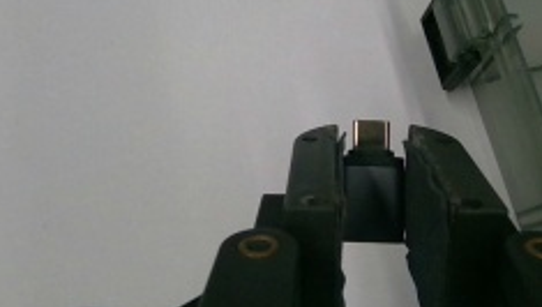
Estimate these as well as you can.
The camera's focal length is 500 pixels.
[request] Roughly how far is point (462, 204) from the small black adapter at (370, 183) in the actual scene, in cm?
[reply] 2.3 cm
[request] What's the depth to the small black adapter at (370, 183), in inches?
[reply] 3.5 in
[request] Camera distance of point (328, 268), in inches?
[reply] 2.9 in
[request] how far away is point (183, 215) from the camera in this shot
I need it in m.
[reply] 0.164 m
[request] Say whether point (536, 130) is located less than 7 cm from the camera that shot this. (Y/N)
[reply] N
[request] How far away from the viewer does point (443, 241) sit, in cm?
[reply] 7.0 cm
